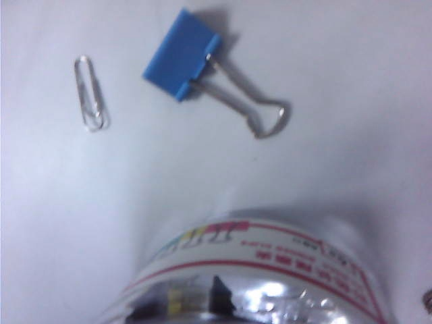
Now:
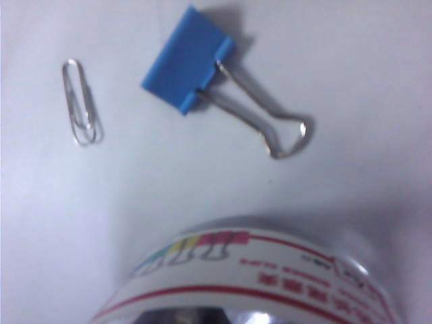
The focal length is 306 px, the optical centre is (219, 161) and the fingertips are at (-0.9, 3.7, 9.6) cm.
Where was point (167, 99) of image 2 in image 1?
[165, 88]
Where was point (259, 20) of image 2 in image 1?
[243, 19]
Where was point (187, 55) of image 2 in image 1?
[182, 50]
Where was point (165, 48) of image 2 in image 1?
[162, 45]
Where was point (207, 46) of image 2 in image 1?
[198, 42]
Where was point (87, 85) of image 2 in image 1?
[96, 79]
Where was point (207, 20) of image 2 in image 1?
[198, 21]
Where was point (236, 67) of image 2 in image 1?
[224, 60]
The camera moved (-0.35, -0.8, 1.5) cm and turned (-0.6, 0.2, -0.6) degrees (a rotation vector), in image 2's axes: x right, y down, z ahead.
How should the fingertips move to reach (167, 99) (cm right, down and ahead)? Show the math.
In image 1: (165, 88)
Lens distortion: small
Without the rotation = (165, 88) rotated by (0.6, -0.2, 0.6) degrees = (165, 84)
Shift in y = 84 - 99 = -15 px
Pixels from centre = 84 - 161 = -77 px
Depth = (focal length · move down - pixels from centre · move ahead) / shift = (306 · (-0.8) - (-77) · 1.5) / (-15) = (-244.8 - (-115.5)) / (-15) = -129.3 / (-15) = 8.6 cm
Right of the camera = (x - centre x) · depth / focal length = (167 - 219) · 8.6 / 306 = -1.5 cm
Down from the camera = (y - centre y) · depth / focal length = (99 - 161) · 8.6 / 306 = -1.7 cm
From the fingertips = (right, down, depth) - fingertips = (-1.5, -1.7, 8.6) - (-0.9, 3.7, 9.6) = (-0.6, -5.4, -1.0) cm
Between the fingers? no
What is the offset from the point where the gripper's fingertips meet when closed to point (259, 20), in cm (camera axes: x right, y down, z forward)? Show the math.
In image 1: (243, 19)
Lens distortion: small
Without the rotation = (243, 19) rotated by (0.6, -0.2, 0.6) degrees = (244, 15)
Shift in x = 244 - 259 = -15 px
Pixels from centre = 244 - 219 = 25 px
Depth = (focal length · move right - pixels from centre · move ahead) / shift = (306 · (-0.35) - 25 · 1.5) / (-15) = (-107.1 - 37.5) / (-15) = -144.6 / (-15) = 9.6 cm
Right of the camera = (x - centre x) · depth / focal length = (259 - 219) · 9.6 / 306 = 1.3 cm
Down from the camera = (y - centre y) · depth / focal length = (20 - 161) · 9.6 / 306 = -4.4 cm
From the fingertips = (right, down, depth) - fingertips = (1.3, -4.4, 9.6) - (-0.9, 3.7, 9.6) = (2.2, -8.1, 0.0) cm
Between the fingers? no
